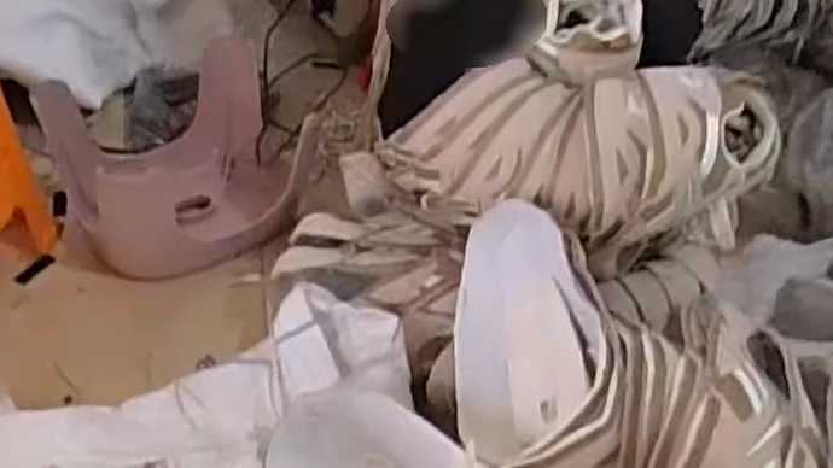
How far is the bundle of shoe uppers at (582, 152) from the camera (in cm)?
85.8
